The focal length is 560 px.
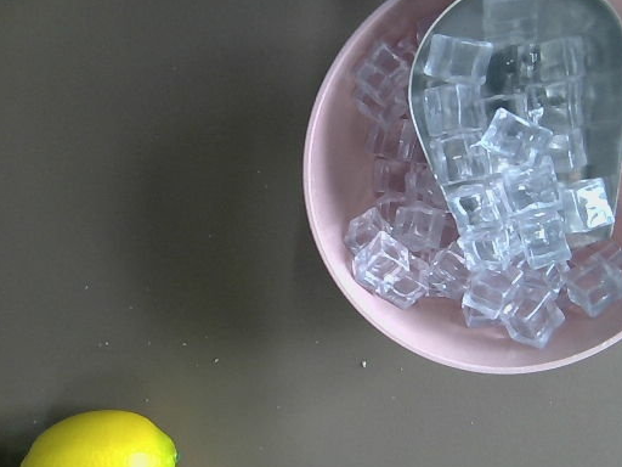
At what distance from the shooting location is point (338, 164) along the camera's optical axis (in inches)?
12.56

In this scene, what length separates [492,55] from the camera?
0.27 meters

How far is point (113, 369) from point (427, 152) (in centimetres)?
25.3

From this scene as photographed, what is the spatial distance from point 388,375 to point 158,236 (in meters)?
0.18

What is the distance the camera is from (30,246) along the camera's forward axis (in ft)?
1.23

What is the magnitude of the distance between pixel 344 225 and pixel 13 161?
0.725 ft

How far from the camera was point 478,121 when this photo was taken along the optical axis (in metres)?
0.28

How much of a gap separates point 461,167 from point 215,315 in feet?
0.63

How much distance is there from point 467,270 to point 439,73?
106mm

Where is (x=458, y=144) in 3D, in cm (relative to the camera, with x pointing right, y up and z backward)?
(7.4, 4.5, -27.9)

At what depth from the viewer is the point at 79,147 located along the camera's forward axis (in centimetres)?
36.9

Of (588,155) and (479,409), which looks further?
(479,409)

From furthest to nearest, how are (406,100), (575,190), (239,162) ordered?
(239,162) → (406,100) → (575,190)

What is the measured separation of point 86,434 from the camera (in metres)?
0.34

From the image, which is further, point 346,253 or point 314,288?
point 314,288

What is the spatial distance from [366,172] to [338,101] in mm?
66

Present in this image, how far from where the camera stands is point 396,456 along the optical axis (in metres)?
0.38

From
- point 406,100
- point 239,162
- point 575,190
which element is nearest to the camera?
point 575,190

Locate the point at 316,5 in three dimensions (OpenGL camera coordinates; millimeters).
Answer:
(4, 144, -358)

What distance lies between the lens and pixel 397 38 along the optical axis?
0.30 meters

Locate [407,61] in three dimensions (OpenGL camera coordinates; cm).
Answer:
(5.1, 9.1, -29.6)

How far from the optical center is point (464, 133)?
277 mm
